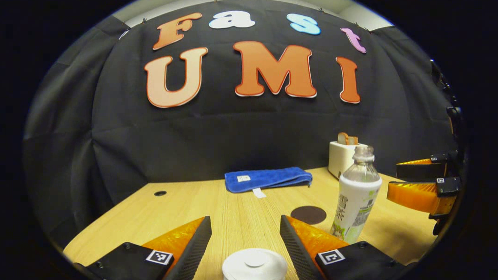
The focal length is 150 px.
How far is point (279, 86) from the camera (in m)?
0.55
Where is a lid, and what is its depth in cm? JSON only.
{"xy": [255, 267], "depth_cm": 14.3}
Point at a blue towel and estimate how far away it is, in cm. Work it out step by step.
Pixel: (246, 180)
Edge pixels: (225, 183), (310, 174)
Span in pixels = sqrt((310 - 225)^2 + (183 - 174)^2) = 85 px
Actual span: about 36.0 cm
Distance = focal length * actual span / span in pixels = 150 * 36.0 / 85 = 63.5 cm
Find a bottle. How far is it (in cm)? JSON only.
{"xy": [360, 181], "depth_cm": 15.2}
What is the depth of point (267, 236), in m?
0.29
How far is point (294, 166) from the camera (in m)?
0.69
